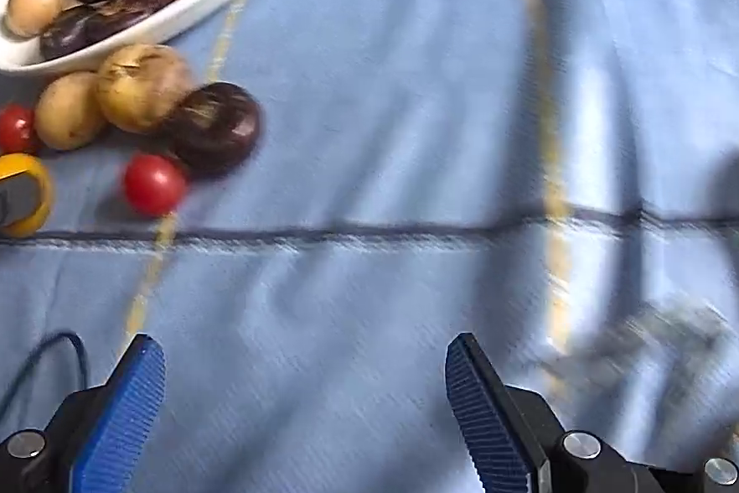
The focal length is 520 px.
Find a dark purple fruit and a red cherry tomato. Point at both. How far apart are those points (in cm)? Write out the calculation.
Dark purple fruit: pixel (213, 128), depth ≈ 20.4 cm
Red cherry tomato: pixel (152, 181), depth ≈ 19.9 cm
Gap across the image ≈ 3.2 cm
Depth gap = 20.4 - 19.9 = 0.5 cm
Straight-line distance = √(gap across the image² + depth gap²) = √(3.2² + 0.5²) = 3.2 cm
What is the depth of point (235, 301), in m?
0.187
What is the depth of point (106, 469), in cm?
7.9
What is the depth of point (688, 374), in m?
0.127
